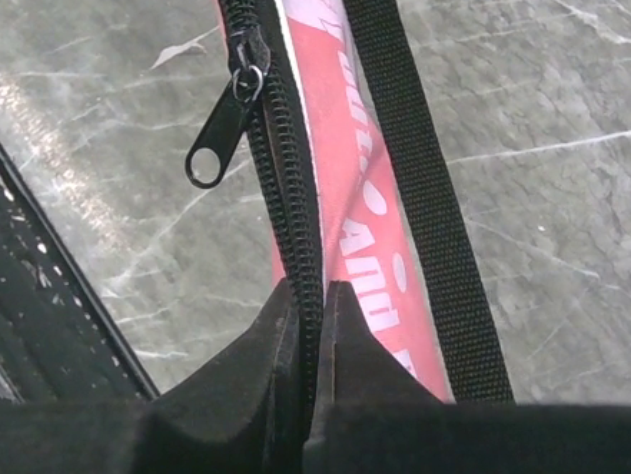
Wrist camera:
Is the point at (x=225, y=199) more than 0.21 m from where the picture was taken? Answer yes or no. yes
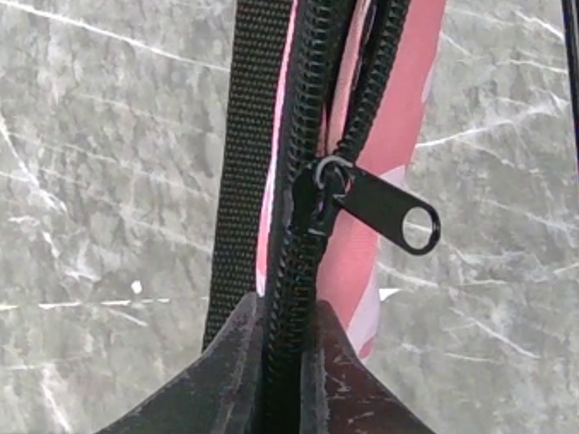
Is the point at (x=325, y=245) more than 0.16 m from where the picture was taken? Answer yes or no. no
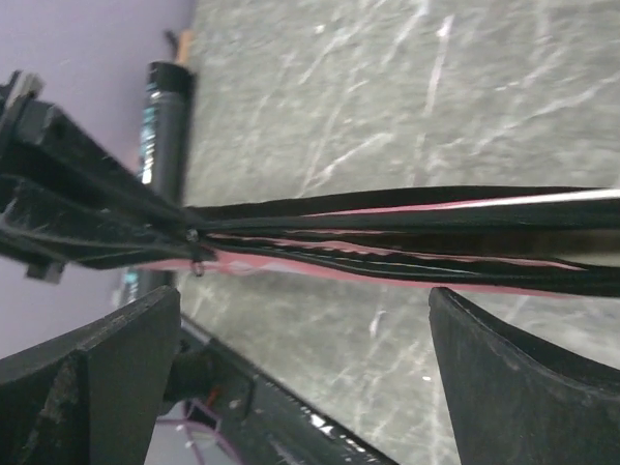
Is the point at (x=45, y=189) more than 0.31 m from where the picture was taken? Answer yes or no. no
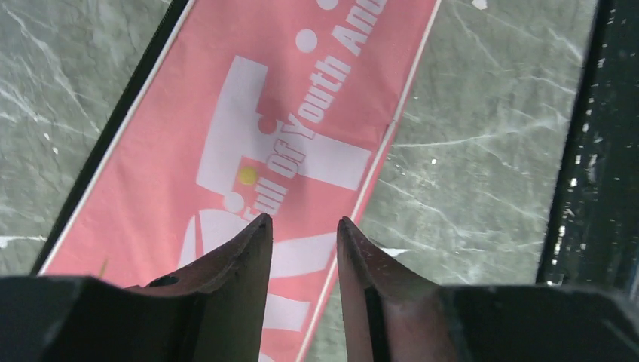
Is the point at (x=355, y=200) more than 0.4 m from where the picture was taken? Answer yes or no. no
